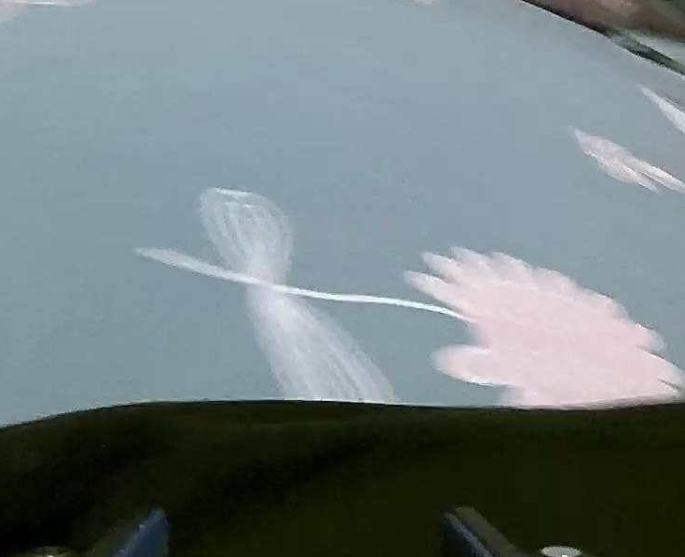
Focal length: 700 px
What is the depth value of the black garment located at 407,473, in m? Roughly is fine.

about 0.19 m

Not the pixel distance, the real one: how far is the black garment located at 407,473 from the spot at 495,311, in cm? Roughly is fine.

about 14 cm

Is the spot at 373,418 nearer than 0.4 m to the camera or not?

yes

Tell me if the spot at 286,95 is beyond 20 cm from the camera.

yes

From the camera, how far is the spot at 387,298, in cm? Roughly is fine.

about 29 cm

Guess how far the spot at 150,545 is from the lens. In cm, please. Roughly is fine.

about 11 cm

